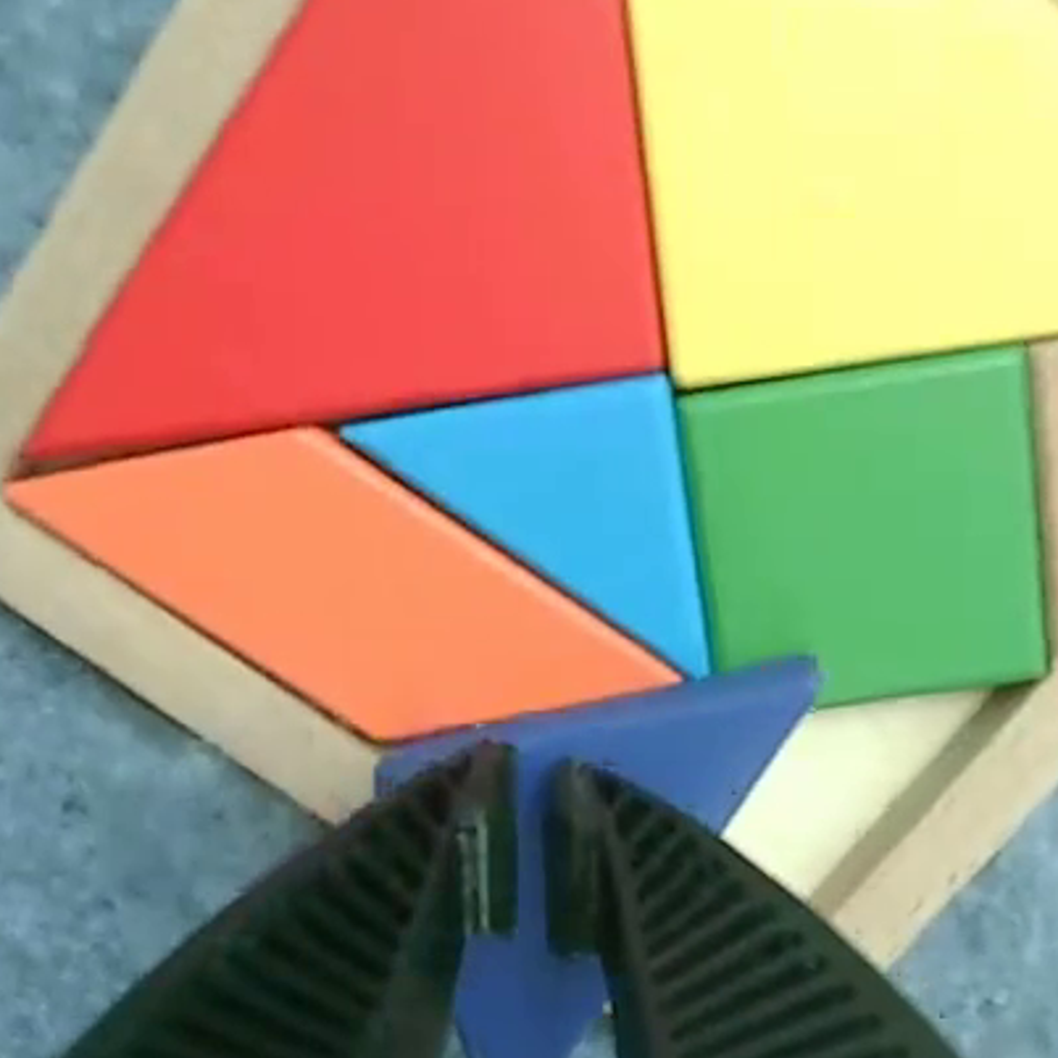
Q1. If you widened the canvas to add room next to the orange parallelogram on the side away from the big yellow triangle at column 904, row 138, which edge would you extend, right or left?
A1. left

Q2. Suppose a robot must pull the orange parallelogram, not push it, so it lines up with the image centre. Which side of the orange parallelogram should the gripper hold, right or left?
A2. right

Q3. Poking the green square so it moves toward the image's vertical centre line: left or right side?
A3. right

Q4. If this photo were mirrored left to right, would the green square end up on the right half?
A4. no

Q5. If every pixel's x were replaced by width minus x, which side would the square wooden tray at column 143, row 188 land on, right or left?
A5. right

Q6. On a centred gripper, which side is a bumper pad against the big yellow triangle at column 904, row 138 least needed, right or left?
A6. left

